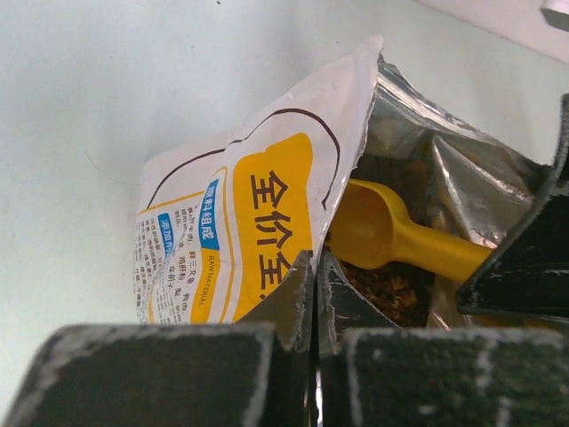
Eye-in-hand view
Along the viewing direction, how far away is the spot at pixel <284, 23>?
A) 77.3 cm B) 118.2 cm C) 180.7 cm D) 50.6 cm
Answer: D) 50.6 cm
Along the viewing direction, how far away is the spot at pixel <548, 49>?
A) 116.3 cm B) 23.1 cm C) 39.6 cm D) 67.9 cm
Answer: D) 67.9 cm
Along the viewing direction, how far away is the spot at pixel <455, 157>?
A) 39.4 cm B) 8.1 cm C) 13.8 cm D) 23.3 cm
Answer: D) 23.3 cm
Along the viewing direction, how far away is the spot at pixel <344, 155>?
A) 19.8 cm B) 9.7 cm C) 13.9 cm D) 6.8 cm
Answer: C) 13.9 cm
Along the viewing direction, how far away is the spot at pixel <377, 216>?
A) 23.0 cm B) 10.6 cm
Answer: A) 23.0 cm
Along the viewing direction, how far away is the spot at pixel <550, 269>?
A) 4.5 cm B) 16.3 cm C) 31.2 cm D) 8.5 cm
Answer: B) 16.3 cm
